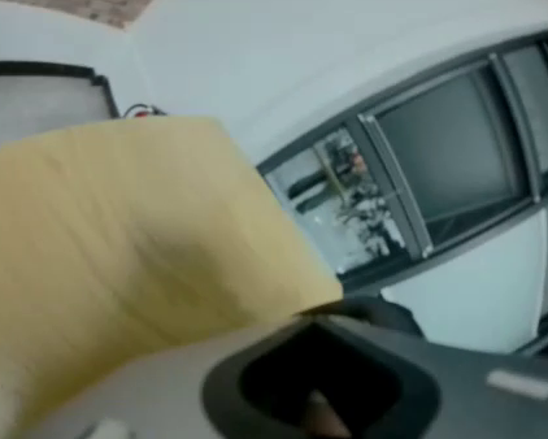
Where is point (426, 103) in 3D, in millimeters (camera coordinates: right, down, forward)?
(796, -650, 762)

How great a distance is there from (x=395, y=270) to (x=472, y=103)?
104.7 centimetres

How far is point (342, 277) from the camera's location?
3.950ft

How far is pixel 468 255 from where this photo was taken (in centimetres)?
76.4

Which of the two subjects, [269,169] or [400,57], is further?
[269,169]

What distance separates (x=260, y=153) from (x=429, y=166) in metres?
0.962

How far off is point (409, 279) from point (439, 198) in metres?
0.548

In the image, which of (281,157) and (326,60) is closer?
(326,60)

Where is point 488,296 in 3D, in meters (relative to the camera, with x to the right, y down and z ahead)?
(1.378, 0.533, 0.758)

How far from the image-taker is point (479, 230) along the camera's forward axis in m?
0.691

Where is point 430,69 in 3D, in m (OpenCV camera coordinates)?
(0.624, -0.653, 0.534)

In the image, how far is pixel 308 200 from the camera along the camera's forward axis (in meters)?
2.223

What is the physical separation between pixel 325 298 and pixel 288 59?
0.749 meters

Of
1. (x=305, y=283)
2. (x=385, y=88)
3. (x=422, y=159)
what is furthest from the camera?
(x=422, y=159)

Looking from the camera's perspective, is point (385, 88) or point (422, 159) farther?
point (422, 159)

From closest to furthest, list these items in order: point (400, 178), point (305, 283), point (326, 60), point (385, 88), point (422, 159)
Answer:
point (305, 283) < point (326, 60) < point (385, 88) < point (400, 178) < point (422, 159)

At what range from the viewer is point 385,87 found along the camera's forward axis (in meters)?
0.639

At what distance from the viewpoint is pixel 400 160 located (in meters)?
0.972

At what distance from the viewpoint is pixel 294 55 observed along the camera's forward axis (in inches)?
21.40

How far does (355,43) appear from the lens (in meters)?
0.466

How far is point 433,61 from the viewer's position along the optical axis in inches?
18.57

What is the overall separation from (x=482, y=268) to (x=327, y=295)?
1124 millimetres

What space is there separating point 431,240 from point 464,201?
355 millimetres
